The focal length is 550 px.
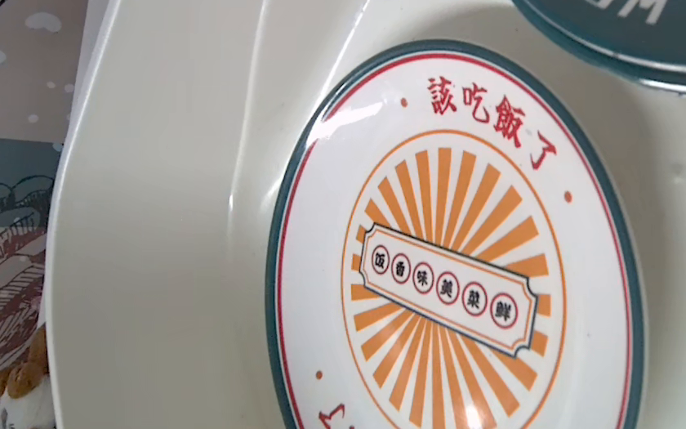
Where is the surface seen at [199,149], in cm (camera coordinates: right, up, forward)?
(-6.2, 2.9, 27.7)

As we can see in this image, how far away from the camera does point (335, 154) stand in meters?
0.25

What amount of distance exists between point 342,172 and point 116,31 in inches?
3.80

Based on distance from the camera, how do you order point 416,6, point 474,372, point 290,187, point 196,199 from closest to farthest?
1. point 474,372
2. point 416,6
3. point 290,187
4. point 196,199

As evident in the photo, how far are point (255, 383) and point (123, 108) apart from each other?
0.13 m

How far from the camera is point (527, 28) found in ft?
0.57

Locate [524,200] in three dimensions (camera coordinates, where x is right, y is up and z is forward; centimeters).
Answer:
(6.0, 0.4, 17.3)

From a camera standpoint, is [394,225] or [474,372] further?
[394,225]

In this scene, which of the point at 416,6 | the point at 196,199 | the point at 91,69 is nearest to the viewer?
the point at 416,6

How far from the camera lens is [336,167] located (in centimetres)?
24.6

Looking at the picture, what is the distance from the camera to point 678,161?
13.7cm

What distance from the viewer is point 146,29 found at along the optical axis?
231mm

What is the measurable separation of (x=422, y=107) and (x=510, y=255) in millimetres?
64

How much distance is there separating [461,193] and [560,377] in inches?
2.68

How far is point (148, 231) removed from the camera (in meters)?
0.29

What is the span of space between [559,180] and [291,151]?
15.1cm

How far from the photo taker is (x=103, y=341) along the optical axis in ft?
0.92

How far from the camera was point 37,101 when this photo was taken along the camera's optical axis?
2.090 ft

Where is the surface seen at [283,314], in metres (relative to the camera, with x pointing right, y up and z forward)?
(-0.024, -0.042, 0.270)

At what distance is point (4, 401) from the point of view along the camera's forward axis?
56.6 cm

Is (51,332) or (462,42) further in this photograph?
(51,332)

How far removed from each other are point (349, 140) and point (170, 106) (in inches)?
3.05
